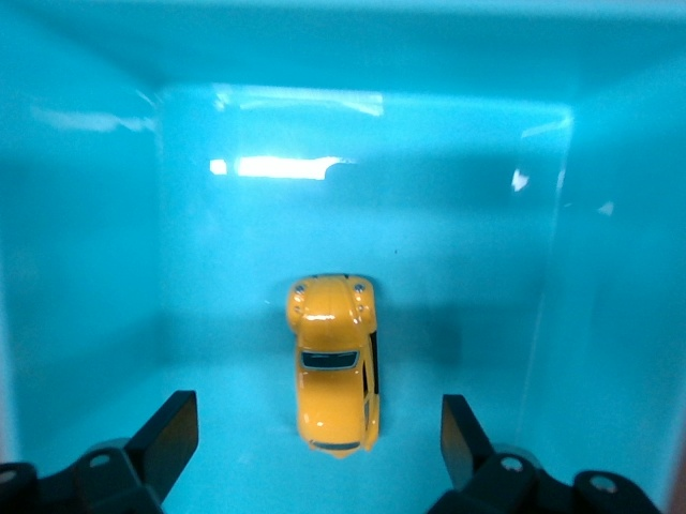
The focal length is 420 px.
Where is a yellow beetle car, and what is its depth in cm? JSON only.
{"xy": [334, 365], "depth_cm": 20.6}
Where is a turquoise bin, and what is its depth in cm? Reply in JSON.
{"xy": [98, 278], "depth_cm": 18.9}
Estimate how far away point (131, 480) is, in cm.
9.8
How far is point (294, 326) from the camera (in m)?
0.214
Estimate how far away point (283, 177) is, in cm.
21.9
